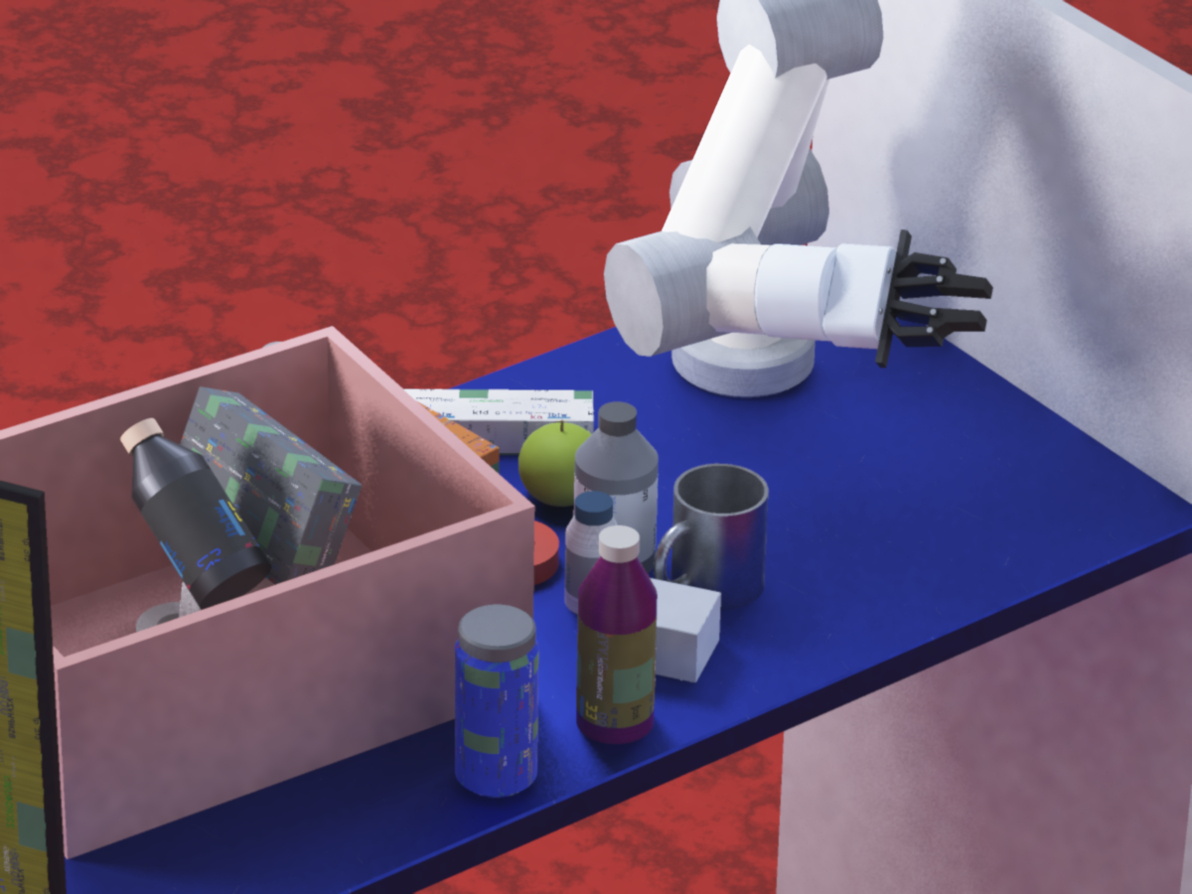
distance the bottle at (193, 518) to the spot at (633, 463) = 38 centimeters
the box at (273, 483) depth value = 357 centimeters
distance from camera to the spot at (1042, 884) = 423 centimeters
